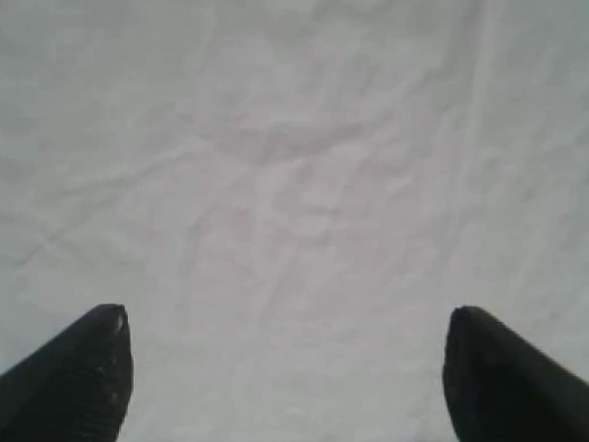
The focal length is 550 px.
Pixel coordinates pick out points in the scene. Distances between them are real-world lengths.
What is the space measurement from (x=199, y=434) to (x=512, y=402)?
0.184 m

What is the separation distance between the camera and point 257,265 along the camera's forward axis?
0.233 metres

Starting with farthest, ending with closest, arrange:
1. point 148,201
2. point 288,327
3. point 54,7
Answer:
point 288,327, point 148,201, point 54,7

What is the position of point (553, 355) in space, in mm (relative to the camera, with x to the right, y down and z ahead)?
(133, 68, 292)

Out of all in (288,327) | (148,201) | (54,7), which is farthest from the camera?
(288,327)

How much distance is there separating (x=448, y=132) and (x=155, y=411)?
172 millimetres

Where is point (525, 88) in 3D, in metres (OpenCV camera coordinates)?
(0.102, -0.059, 0.245)

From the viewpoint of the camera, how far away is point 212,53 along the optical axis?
20.4 centimetres

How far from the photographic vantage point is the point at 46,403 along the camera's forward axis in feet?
0.269

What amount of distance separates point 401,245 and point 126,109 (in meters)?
0.130

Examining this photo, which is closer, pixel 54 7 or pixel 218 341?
pixel 54 7

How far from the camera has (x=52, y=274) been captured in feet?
0.690

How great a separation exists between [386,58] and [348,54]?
0.055 feet

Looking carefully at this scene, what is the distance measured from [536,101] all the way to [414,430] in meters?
0.167

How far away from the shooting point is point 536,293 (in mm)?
278

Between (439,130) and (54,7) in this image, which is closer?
(54,7)

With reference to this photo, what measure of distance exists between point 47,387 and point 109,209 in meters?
0.133

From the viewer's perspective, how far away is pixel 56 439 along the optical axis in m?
0.086

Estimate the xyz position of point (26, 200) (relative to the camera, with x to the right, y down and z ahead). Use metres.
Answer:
(-0.097, -0.008, 0.201)

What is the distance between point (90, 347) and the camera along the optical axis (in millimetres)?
97

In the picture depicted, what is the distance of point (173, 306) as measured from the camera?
227 mm

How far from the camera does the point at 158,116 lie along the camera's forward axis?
0.673 ft

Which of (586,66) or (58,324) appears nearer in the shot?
(58,324)
